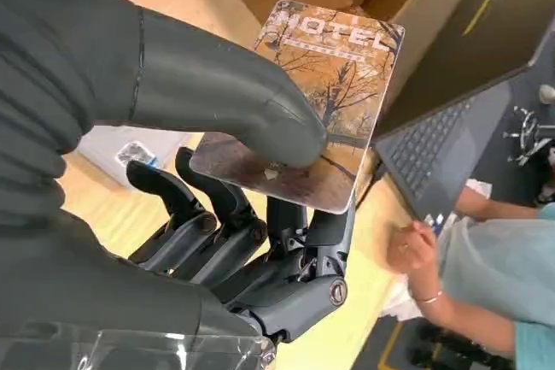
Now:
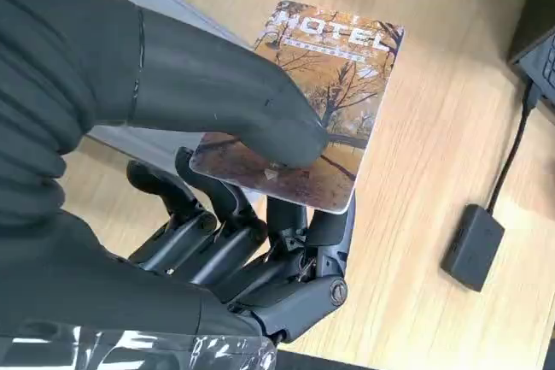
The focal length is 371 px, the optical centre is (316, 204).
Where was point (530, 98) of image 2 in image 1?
[379, 172]
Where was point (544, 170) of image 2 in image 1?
[381, 227]
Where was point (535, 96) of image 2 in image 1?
[383, 172]
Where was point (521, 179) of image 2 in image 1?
[360, 228]
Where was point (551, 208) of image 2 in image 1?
[381, 257]
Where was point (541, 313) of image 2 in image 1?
[354, 334]
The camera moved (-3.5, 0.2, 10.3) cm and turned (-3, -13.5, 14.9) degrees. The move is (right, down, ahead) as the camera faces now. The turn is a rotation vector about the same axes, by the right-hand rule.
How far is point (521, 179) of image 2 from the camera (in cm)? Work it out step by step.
Match in image 1: (360, 228)
Lens distortion: small
Corrected for the turn = (360, 228) rotated by (3, 13.5, -14.9) degrees = (454, 185)
Shift in x = 454 - 521 = -67 px
Pixels from centre = 454 - 316 = 138 px
Depth = (focal length · move right - pixels from centre · move ahead) / shift = (371 · (-3.5) - 138 · 10.3) / (-67) = (-1298.5 - 1421.4) / (-67) = -2719.9 / (-67) = 40.6 cm
